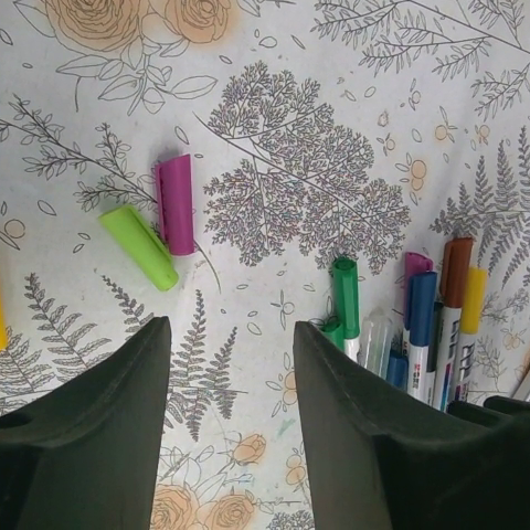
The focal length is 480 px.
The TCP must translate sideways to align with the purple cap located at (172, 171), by 2.6 centimeters left.
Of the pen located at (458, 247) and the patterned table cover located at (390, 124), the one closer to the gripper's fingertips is the patterned table cover.
